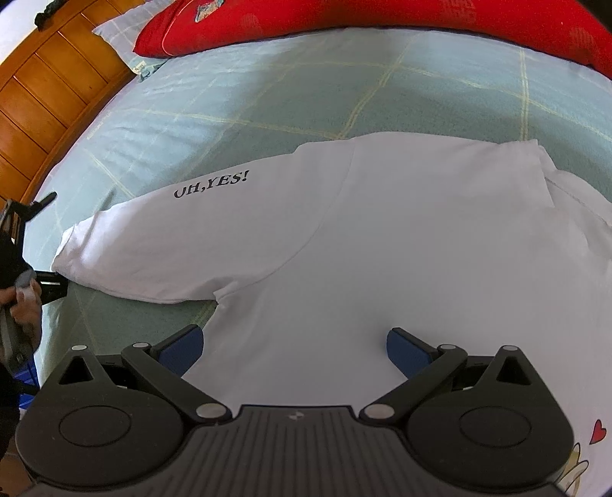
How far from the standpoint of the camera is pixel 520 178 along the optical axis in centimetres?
15.0

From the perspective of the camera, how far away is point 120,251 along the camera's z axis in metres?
0.278

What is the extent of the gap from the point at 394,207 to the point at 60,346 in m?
0.405

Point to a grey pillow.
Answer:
(119, 26)

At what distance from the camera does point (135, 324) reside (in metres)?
0.222

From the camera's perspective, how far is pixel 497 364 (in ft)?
0.226

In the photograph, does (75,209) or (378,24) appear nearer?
(378,24)

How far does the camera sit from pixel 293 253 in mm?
192

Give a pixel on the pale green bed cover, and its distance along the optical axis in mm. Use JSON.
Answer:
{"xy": [229, 115], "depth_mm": 332}

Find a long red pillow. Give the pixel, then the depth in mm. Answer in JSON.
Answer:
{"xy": [344, 22], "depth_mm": 355}

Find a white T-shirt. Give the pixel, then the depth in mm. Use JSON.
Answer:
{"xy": [401, 237], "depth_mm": 169}

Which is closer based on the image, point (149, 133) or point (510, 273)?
point (510, 273)

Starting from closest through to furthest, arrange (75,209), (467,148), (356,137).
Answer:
(467,148) < (356,137) < (75,209)

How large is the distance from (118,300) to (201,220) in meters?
0.122

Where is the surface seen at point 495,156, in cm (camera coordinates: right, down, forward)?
(14.6, -7.9, 16.4)

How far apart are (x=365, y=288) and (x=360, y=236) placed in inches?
1.39

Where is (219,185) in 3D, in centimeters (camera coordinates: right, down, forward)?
(-7.7, -7.5, 26.1)

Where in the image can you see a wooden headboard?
(41,100)

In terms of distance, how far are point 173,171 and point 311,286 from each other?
248 millimetres

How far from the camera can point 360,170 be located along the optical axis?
0.665 ft

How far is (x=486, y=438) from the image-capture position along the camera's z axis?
0.041m

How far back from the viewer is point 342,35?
352 millimetres
